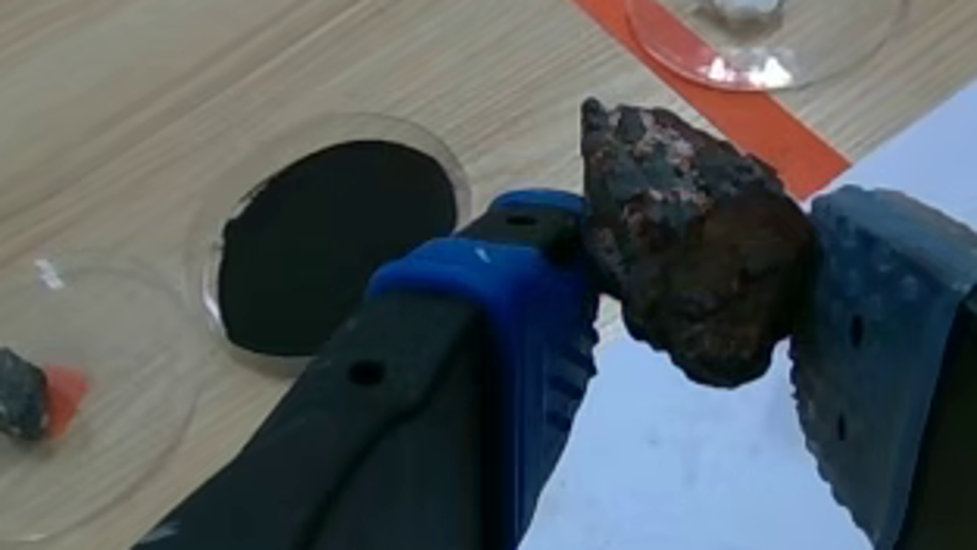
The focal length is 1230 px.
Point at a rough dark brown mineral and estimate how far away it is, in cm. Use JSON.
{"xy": [688, 235], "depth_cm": 13.4}
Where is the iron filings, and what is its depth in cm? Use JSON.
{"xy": [332, 235], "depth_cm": 37.5}
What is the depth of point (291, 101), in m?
0.41
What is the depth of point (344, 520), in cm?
8.9
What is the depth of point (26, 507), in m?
0.34
